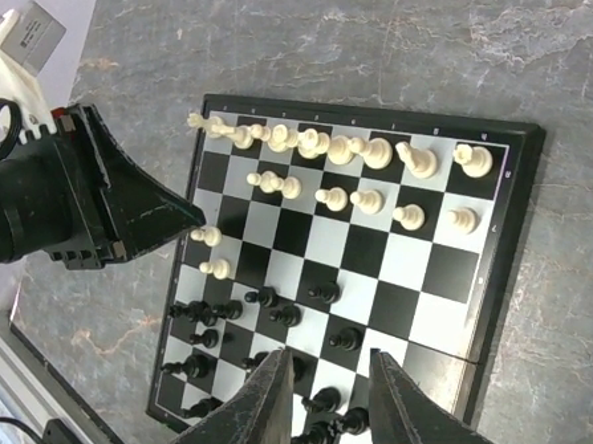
Query: When the white pawn at pixel (333, 198) is moved to the board at pixel (423, 280), does it go right or left in the photo?
A) left
B) right
Result: B
Query: With respect to the picture, does the white pawn at pixel (333, 198) head down or up to reach the board at pixel (423, 280)?
A) up
B) down
Result: B
Query: If we drive the gripper forward 9 inches, do the fingertips stop short of the point where they'd be even with the board at pixel (423, 280)?
A) No
B) Yes
Result: A
Query: To be horizontally centred in the wrist-camera photo, does the tiny cream-white pawn at pixel (407, 214) need to move right or left?
A) right
B) left
Result: B
